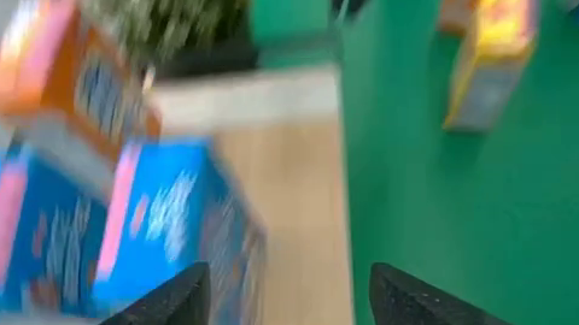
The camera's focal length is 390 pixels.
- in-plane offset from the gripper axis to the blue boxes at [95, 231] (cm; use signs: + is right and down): [-10, 3]
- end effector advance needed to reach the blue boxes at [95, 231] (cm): 11
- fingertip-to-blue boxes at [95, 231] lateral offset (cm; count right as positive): -10
